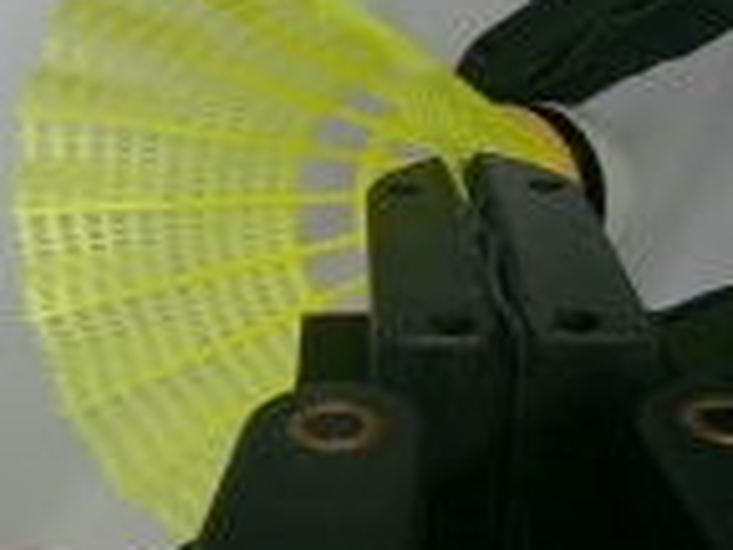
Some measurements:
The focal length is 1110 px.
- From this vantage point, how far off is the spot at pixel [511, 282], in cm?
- Roughly 9.8 centimetres.
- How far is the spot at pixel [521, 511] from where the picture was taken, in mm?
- Roughly 87 millimetres.
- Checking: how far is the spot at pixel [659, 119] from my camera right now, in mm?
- Roughly 221 millimetres.
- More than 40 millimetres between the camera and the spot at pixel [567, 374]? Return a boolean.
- True
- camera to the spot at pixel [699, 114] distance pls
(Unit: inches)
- Roughly 8.8 inches.
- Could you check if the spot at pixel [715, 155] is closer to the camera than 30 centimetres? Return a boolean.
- True
